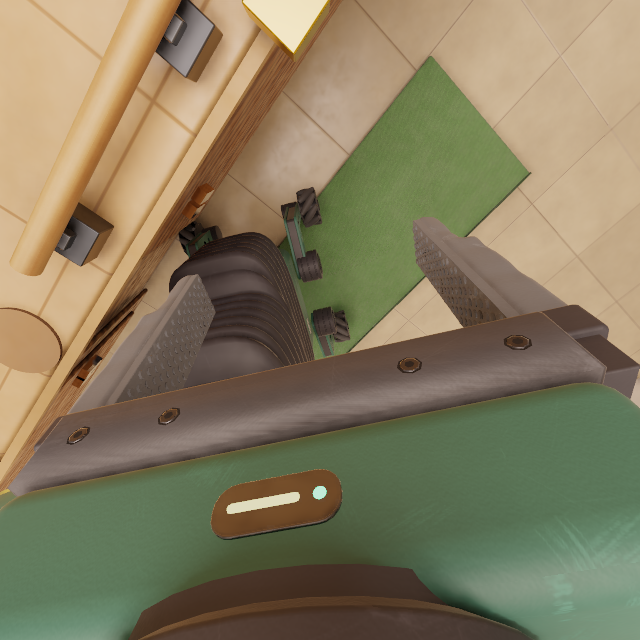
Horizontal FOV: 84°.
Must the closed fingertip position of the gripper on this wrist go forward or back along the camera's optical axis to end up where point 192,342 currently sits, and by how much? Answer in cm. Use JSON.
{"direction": "back", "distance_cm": 2.7}

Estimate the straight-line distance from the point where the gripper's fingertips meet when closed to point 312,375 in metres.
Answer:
0.117

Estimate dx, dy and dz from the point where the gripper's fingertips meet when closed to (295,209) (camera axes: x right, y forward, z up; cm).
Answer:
(-6.9, 89.3, 31.1)

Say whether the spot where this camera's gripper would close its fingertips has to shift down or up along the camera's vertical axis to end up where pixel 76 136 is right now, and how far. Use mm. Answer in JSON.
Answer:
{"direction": "up", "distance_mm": 129}

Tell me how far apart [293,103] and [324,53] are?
0.513 ft

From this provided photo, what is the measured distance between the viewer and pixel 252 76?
1.121 ft

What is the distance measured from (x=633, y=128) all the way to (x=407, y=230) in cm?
77.4

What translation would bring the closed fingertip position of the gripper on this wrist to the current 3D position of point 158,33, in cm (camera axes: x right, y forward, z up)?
(-12.1, 9.3, 19.8)

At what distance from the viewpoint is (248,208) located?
1.223m

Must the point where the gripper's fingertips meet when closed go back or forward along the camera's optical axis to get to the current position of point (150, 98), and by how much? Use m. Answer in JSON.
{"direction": "forward", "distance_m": 0.168}

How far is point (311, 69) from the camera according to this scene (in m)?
1.044

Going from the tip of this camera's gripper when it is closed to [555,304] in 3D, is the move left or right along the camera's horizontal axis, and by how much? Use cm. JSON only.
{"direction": "right", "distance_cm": 6.7}

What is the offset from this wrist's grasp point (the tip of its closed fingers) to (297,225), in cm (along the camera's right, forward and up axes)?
(-5.8, 82.4, 24.3)

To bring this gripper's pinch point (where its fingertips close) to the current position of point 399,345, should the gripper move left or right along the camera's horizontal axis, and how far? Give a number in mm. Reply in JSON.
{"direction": "right", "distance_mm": 23}

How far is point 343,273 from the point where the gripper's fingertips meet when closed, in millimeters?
1155

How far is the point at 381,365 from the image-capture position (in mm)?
71

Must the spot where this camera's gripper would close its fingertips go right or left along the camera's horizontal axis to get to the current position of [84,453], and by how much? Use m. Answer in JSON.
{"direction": "left", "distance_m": 0.041}

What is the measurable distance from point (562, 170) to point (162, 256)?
1417 millimetres

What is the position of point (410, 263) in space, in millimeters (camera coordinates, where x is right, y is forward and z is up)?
(338, 1315, 211)

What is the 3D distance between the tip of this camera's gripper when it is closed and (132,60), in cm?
24.7
